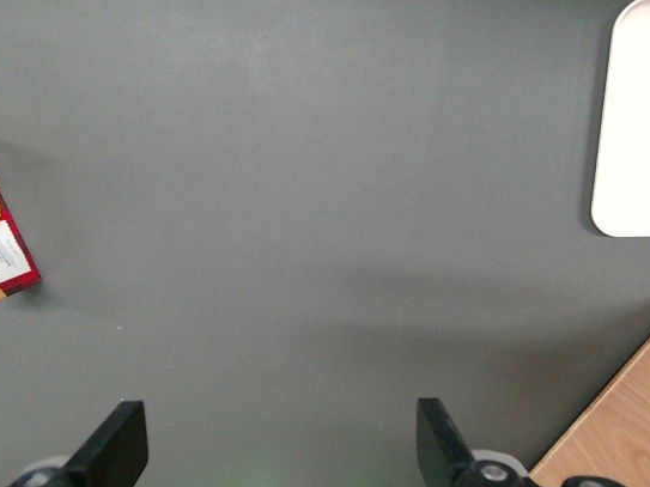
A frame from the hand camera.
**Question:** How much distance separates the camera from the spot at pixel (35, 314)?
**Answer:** Roughly 63.4 centimeters.

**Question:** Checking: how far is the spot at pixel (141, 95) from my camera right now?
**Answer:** Roughly 56.4 centimeters.

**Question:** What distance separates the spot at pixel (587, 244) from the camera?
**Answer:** Roughly 58.5 centimeters.

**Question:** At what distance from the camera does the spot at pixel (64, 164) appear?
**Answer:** Roughly 58.7 centimeters.

